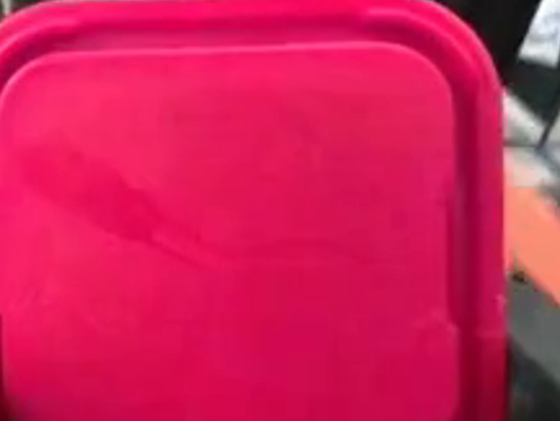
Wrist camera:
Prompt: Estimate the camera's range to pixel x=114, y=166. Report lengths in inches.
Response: 2.8

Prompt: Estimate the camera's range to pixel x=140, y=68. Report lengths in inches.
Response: 2.8

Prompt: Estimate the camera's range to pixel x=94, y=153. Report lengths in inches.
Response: 2.8

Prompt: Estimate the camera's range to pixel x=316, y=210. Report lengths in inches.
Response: 2.9

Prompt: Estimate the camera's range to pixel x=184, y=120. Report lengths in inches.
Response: 2.8

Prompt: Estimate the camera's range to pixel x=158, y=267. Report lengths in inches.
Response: 2.8

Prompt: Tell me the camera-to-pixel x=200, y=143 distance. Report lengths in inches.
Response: 2.8

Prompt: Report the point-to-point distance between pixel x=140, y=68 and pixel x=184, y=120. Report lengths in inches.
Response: 0.2

